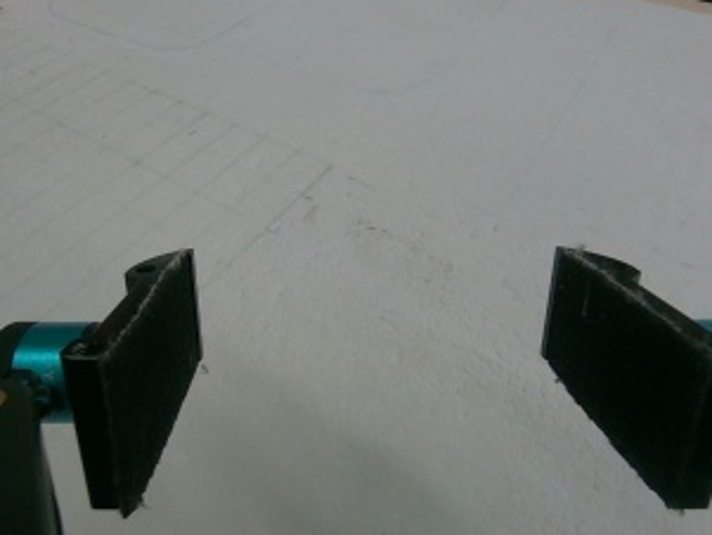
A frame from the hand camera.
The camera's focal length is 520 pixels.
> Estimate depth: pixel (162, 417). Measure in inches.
3.1 inches
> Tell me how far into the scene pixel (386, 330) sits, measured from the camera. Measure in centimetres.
17.7 centimetres
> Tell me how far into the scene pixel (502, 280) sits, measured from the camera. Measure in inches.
7.6 inches
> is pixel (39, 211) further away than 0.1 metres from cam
Yep
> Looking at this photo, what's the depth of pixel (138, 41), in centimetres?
30.9 centimetres
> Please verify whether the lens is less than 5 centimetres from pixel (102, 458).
Nope
